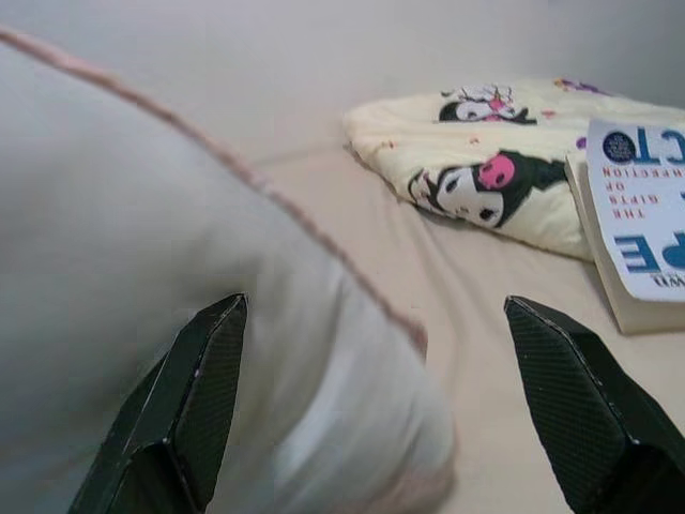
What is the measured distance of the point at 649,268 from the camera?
0.359m

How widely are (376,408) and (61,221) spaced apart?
0.420 feet

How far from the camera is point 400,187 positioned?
0.657 meters

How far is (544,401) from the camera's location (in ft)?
0.308

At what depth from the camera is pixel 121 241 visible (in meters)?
0.090

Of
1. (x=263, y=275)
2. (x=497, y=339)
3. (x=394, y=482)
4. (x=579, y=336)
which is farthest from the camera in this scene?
(x=497, y=339)

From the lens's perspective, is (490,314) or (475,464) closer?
(475,464)

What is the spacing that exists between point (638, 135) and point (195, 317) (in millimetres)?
494

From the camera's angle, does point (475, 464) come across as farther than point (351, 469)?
Yes

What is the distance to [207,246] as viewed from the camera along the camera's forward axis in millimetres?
104

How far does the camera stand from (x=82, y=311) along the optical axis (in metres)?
0.085

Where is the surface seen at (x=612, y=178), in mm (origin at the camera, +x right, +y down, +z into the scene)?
(265, -74, 417)

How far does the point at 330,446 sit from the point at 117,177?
109 millimetres

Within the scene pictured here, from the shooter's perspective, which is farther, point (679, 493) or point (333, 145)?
point (333, 145)

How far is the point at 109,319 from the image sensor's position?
0.086 m

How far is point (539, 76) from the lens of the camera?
3.141 ft

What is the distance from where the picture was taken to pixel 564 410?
0.085 meters

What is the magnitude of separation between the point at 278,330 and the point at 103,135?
68mm

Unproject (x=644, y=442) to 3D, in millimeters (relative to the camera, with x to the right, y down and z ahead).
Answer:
(47, 29, 65)

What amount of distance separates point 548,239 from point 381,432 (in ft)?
1.275

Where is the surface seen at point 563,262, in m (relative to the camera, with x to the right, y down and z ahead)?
(0.241, 0.011, 0.466)

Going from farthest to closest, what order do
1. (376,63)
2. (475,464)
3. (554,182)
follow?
(376,63)
(554,182)
(475,464)

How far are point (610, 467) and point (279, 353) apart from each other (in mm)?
87
